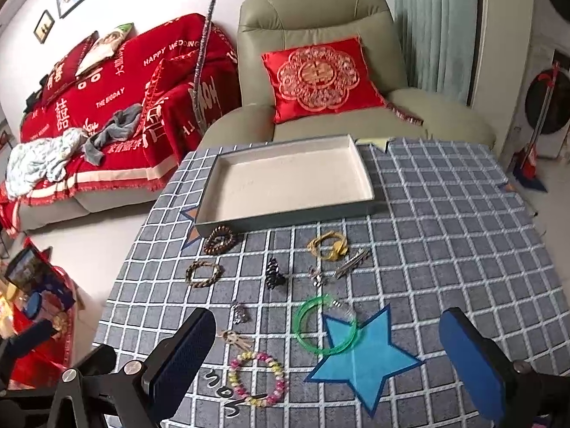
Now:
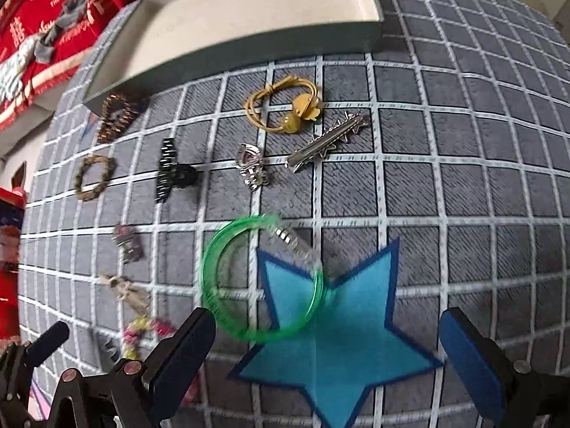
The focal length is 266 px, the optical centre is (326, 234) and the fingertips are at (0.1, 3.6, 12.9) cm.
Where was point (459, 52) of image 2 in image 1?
[417, 205]
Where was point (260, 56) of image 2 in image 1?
[311, 218]
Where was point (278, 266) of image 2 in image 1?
[332, 320]
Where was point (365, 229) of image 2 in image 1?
[373, 301]
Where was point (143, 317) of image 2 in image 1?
[247, 352]
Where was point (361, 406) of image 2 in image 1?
[382, 389]
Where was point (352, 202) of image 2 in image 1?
[366, 290]
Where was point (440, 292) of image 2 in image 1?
[414, 325]
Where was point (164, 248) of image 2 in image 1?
[266, 315]
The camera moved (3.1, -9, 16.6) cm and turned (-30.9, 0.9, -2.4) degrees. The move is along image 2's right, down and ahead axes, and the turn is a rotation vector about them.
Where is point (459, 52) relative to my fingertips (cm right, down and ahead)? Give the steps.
Match in image 1: (417, 205)
Lens distortion: too large to triangulate
Estimated depth ≈ 18.0 cm
Right of the camera ≈ 12.4 cm
Down from the camera ≈ -16.8 cm
From the fingertips = (right, down, depth) − fingertips = (12.4, -16.8, 18.0) − (0.1, 3.6, 12.9) = (12.3, -20.4, 5.1) cm
Between the fingers? no
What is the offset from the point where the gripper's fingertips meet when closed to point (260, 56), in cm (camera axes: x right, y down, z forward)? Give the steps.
Match in image 1: (311, 218)
Lens distortion: too large to triangulate
Estimated depth ≈ 17.3 cm
Right of the camera ≈ -5.3 cm
Down from the camera ≈ -14.3 cm
From the fingertips = (right, down, depth) − fingertips = (-5.3, -14.3, 17.3) − (0.1, 3.6, 12.9) = (-5.4, -17.9, 4.4) cm
Between the fingers? no
